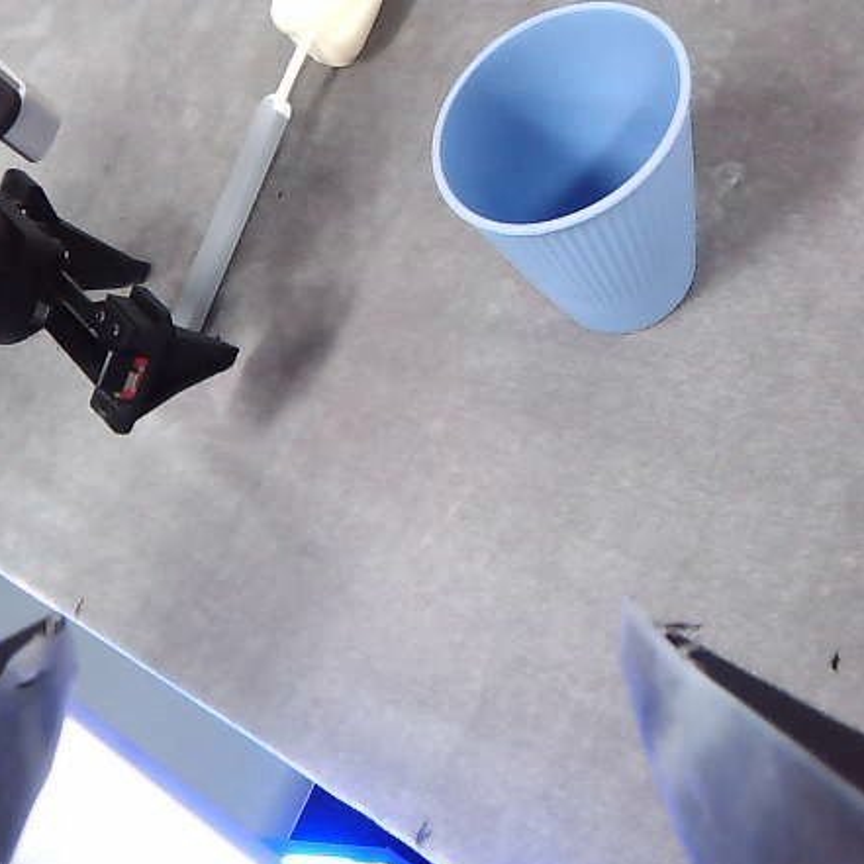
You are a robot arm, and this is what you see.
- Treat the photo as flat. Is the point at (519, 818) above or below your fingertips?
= below
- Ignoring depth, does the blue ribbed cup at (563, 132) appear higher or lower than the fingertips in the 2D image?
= higher
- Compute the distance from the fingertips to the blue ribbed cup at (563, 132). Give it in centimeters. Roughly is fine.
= 26
